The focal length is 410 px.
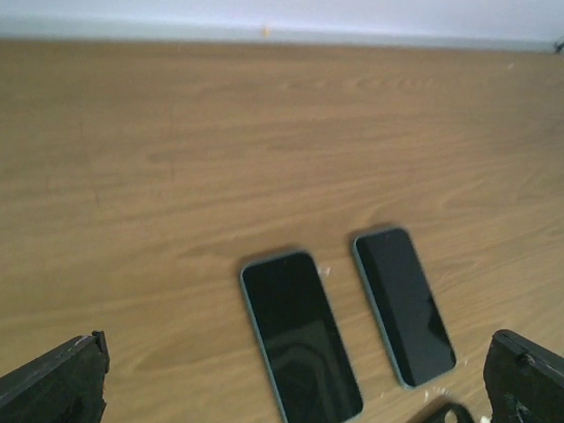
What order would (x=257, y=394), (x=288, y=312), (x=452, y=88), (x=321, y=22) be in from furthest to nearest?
(x=452, y=88), (x=321, y=22), (x=288, y=312), (x=257, y=394)

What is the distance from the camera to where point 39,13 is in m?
0.368

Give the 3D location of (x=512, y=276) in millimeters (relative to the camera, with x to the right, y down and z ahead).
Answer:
(269, 76, 463)

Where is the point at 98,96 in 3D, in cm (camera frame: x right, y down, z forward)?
(-15.9, -10.0, 35.5)

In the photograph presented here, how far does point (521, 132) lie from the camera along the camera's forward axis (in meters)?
0.578

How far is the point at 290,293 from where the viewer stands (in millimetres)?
344

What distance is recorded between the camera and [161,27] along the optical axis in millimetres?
413

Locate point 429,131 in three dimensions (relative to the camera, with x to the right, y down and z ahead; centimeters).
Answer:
(18.5, -10.0, 50.3)

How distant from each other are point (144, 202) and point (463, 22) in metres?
0.543

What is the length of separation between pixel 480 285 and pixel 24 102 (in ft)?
1.550

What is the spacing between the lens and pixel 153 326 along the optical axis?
0.303 meters

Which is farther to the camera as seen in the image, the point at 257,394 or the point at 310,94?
the point at 310,94

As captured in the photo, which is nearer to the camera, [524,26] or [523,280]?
[523,280]

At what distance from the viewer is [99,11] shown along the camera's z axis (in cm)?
38.7

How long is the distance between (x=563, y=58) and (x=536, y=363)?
85.2 cm

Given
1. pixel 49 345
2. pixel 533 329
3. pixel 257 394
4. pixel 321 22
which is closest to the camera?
pixel 49 345

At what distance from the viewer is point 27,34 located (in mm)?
356

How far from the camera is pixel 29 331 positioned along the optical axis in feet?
0.898

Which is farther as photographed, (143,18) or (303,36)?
(303,36)

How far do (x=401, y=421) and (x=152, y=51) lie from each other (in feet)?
1.344

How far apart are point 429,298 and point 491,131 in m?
0.288

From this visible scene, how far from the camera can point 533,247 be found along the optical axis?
0.496 meters

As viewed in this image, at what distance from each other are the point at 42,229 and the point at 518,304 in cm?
47.9
